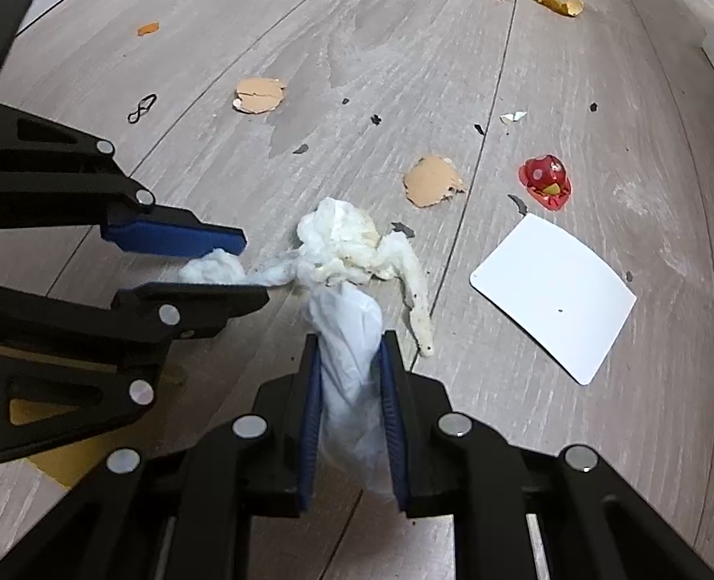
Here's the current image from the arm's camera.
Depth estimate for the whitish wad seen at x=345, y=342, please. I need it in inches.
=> 4.3 in
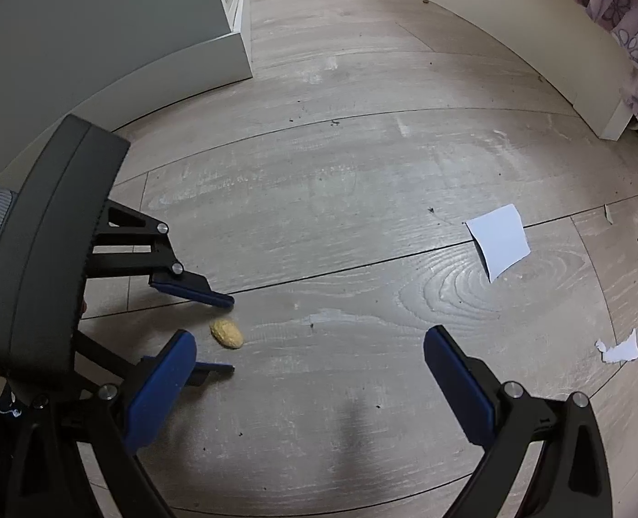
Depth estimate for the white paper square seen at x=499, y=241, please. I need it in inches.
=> 7.8 in
